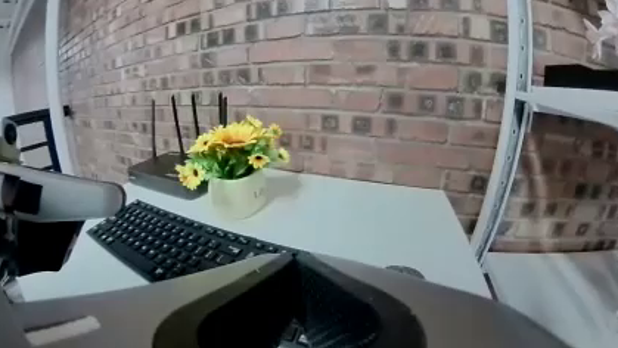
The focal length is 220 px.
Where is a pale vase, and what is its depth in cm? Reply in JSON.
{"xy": [236, 196], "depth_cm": 38.9}
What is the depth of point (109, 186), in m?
0.129
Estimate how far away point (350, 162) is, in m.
0.559
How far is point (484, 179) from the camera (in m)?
0.440
